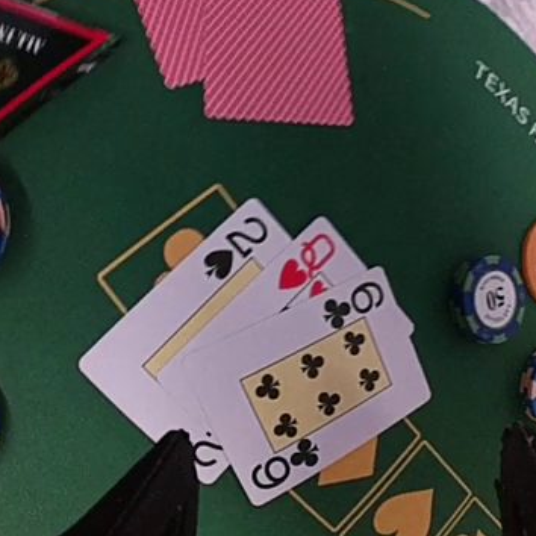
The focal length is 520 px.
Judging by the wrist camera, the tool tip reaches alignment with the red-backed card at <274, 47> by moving up.
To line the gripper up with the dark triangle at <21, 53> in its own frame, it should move 11.0 centimeters to the left and 6.5 centimeters up.
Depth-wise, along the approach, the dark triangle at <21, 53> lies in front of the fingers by 9.4 centimeters.
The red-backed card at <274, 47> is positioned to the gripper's left.
